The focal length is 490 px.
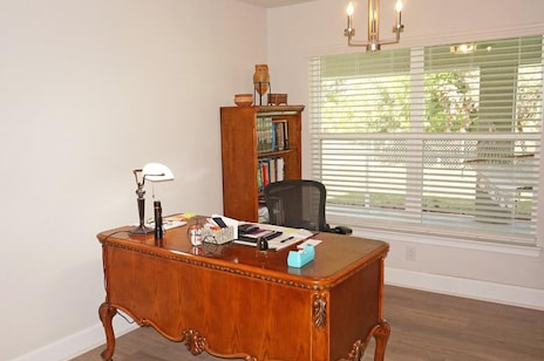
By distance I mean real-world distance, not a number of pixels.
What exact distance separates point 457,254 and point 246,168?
1.89 metres

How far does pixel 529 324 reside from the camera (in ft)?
11.9

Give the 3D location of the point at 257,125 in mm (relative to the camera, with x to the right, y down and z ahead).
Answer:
(-128, -464, 4200)

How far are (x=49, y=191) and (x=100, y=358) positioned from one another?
1.13 meters

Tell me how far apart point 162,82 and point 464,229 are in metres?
2.72

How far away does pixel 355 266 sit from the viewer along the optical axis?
2351 mm

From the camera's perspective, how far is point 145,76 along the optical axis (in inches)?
140

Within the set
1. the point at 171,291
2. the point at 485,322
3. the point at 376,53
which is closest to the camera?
the point at 171,291

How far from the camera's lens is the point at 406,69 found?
430 centimetres

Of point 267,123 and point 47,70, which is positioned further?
point 267,123

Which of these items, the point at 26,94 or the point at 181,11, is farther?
the point at 181,11

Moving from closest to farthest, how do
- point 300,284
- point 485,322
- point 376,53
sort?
point 300,284 → point 485,322 → point 376,53

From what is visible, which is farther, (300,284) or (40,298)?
(40,298)

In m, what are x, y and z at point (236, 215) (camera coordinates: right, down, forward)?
(-0.32, 0.30, 4.30)

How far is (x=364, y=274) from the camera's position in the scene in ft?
8.23

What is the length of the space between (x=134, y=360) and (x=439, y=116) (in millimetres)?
3009

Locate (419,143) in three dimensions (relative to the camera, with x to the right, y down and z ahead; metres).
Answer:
(1.24, -0.31, 4.29)

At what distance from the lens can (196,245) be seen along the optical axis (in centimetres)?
267

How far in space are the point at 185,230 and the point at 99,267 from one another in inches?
30.4

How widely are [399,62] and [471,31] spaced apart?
609 mm

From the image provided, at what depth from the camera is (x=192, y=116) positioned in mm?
4017

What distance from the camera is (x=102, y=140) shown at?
3.26 m

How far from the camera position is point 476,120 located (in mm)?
4022
